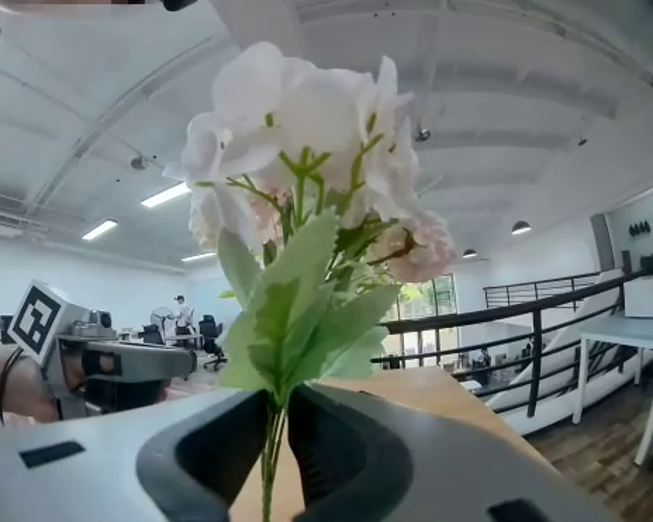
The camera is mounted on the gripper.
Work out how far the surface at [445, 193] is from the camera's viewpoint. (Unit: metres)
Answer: I'd say 5.371 m.
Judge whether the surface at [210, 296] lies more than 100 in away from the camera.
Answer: Yes.
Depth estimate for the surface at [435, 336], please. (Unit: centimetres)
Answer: 752.2 cm or so.
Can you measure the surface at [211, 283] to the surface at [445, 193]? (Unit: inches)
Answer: ~280.2 in
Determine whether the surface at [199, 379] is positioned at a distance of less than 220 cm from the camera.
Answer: No.
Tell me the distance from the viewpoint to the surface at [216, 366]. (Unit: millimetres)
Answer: Approximately 3610 mm.
